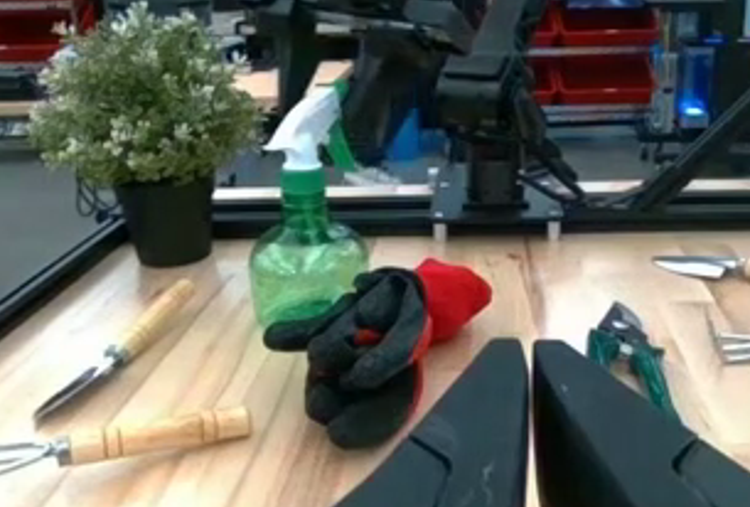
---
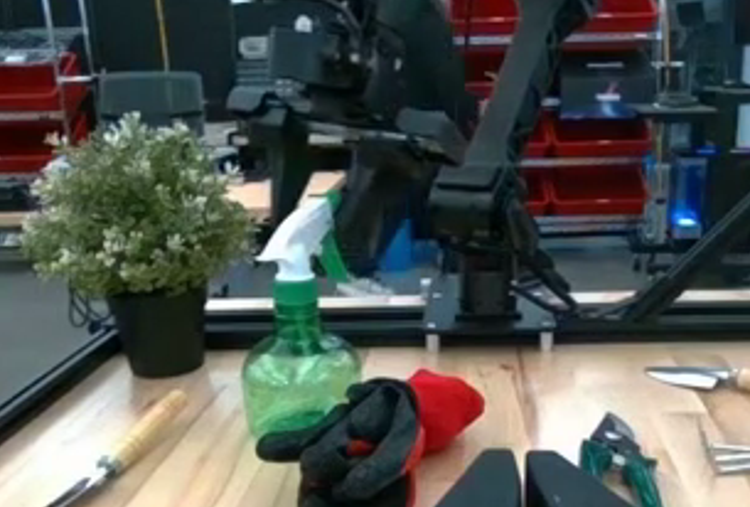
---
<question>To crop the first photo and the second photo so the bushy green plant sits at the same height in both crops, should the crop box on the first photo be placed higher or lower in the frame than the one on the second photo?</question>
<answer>higher</answer>
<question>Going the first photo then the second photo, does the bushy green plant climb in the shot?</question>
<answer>no</answer>
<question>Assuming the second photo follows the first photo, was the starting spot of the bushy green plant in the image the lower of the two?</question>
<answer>no</answer>
